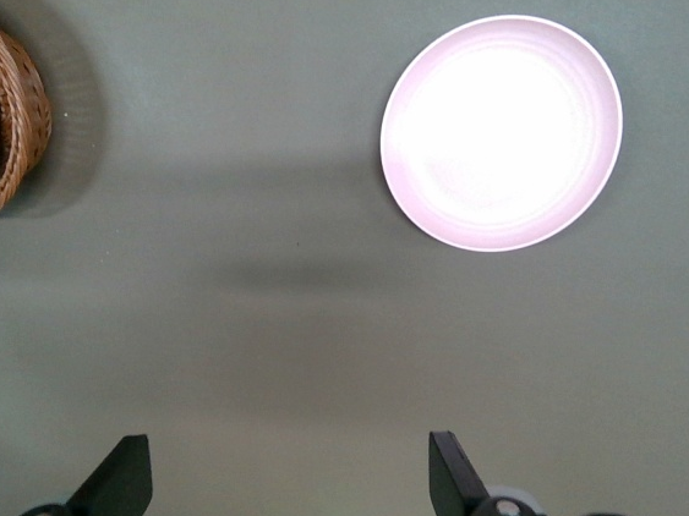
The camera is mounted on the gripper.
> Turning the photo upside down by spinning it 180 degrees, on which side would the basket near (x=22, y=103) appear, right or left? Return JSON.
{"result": "right"}
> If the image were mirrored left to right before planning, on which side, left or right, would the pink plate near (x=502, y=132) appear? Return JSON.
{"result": "left"}
